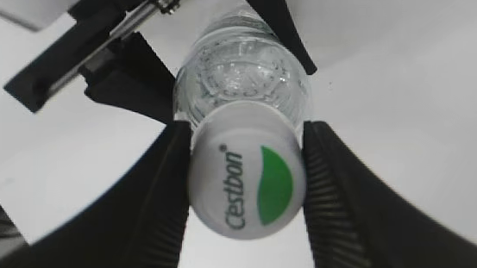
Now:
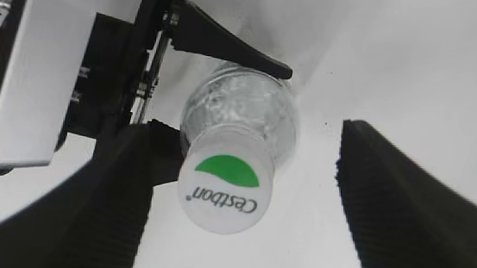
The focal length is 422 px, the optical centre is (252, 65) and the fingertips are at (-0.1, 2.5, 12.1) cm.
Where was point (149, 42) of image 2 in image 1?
out of view
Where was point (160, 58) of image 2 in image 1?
out of view
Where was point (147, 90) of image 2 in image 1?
[170, 5]
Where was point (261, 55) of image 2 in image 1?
[296, 36]
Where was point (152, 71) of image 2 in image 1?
out of view
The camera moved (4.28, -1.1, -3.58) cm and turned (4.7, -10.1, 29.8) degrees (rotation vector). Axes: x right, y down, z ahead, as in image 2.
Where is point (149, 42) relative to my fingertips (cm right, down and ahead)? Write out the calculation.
Same point in image 1: out of view, so can't triangulate
Estimated depth ≈ 22.0 cm
Right of the camera = (x - centre x) · depth / focal length = (149 - 252) · 22.0 / 422 = -5.4 cm
Down from the camera = (y - centre y) · depth / focal length = (42 - 65) · 22.0 / 422 = -1.2 cm
Offset = (right, down, depth) - fingertips = (-5.4, -1.2, 22.0) - (-0.1, 2.5, 12.1) = (-5.3, -3.7, 9.9) cm
Between the fingers? no
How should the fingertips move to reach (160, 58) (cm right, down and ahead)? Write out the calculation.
Same point in image 1: out of view, so can't triangulate
Estimated depth ≈ 22.4 cm
Right of the camera = (x - centre x) · depth / focal length = (160 - 252) · 22.4 / 422 = -4.9 cm
Down from the camera = (y - centre y) · depth / focal length = (58 - 65) · 22.4 / 422 = -0.4 cm
Offset = (right, down, depth) - fingertips = (-4.9, -0.4, 22.4) - (-0.1, 2.5, 12.1) = (-4.8, -2.9, 10.3) cm
Between the fingers? no
